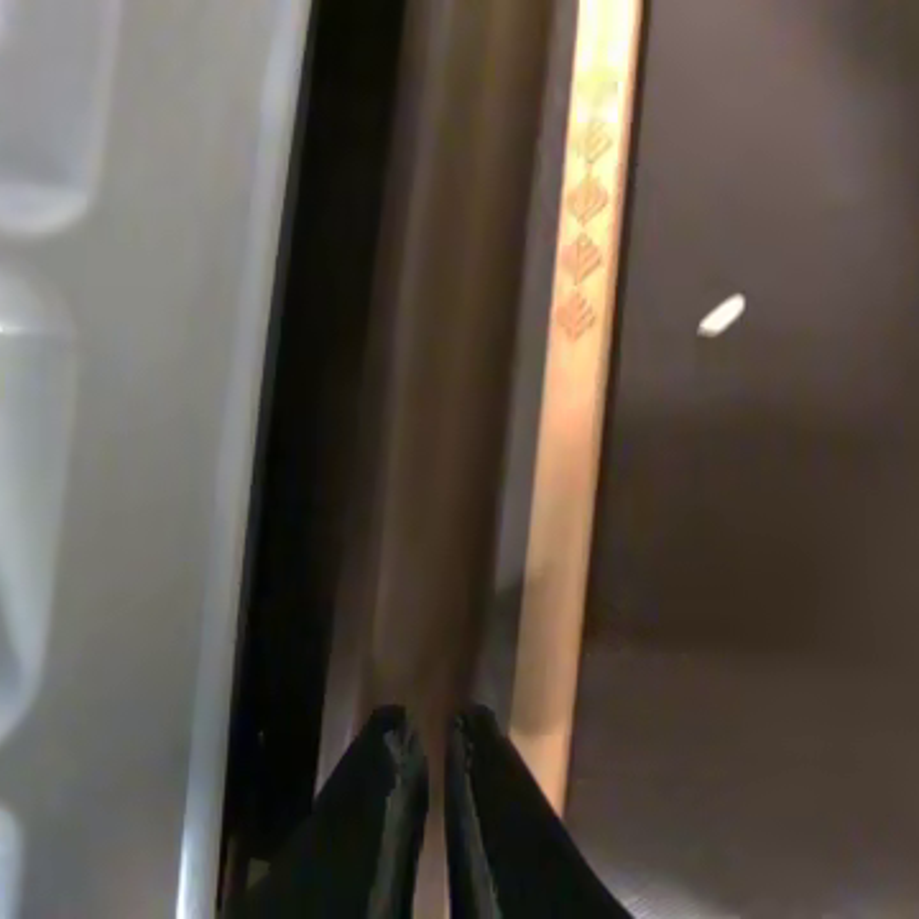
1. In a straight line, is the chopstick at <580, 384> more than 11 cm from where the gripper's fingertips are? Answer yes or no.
No.
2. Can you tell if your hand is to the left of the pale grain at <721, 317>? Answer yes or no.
Yes.
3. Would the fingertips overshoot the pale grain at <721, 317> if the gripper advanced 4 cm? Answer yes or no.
Yes.
